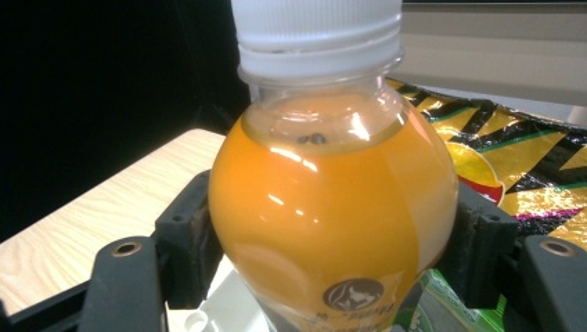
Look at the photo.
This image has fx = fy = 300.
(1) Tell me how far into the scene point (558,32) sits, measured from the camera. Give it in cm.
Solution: 107.0
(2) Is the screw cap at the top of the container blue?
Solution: No, the cap is white.
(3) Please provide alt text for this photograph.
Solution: A capped bottle of orange drink stands between dark gripper jaws, with shiny patterned packaging and a light wood-grain surface behind it.
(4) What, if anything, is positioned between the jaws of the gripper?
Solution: A bottle of orange liquid
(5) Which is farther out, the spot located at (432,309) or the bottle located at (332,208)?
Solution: spot located at (432,309)
